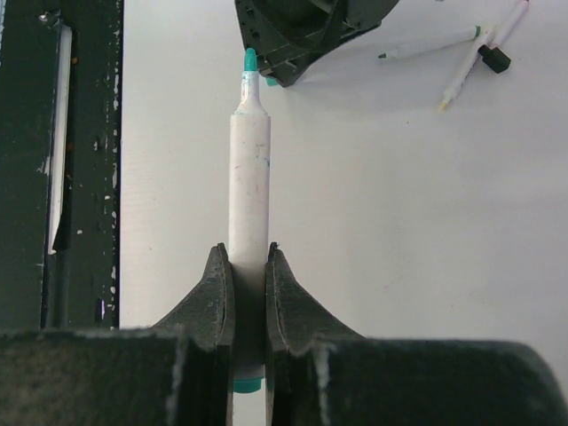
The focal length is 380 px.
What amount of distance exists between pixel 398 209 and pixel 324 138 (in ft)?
0.310

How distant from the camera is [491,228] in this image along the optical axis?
36.1 centimetres

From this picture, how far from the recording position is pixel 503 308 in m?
0.344

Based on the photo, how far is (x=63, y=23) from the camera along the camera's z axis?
1.232 ft

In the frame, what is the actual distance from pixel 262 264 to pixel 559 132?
400 mm

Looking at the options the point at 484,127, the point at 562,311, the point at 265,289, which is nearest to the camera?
the point at 265,289

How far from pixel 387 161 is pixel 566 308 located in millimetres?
200

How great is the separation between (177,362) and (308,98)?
0.370m

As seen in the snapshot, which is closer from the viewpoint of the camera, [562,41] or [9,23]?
[9,23]

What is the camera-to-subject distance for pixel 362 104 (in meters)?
0.382

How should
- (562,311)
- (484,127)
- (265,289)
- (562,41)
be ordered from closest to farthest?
(265,289), (562,311), (484,127), (562,41)

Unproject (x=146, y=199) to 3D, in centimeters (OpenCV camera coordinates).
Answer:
(-12.5, -1.3, 34.0)

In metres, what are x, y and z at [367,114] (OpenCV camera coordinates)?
(0.081, -0.096, 0.379)

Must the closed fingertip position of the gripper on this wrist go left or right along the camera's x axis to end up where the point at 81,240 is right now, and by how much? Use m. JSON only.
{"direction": "left", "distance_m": 0.166}

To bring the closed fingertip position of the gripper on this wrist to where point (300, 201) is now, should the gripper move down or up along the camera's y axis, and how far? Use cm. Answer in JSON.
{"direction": "up", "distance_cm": 2.8}

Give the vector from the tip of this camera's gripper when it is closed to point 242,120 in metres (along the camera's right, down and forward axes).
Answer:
(0.000, -0.044, -0.036)

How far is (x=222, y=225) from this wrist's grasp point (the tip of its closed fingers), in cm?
19.6

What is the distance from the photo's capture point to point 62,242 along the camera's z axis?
321mm

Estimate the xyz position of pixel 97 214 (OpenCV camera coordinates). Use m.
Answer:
(-0.167, 0.001, 0.331)

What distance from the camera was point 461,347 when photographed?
0.036 metres

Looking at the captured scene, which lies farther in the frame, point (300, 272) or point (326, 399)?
point (300, 272)

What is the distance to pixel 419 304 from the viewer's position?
338 millimetres

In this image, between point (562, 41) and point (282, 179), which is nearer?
point (282, 179)

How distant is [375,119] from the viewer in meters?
0.379

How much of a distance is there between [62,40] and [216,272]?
0.382 meters

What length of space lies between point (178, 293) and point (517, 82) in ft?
1.286

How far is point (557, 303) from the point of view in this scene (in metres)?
0.349
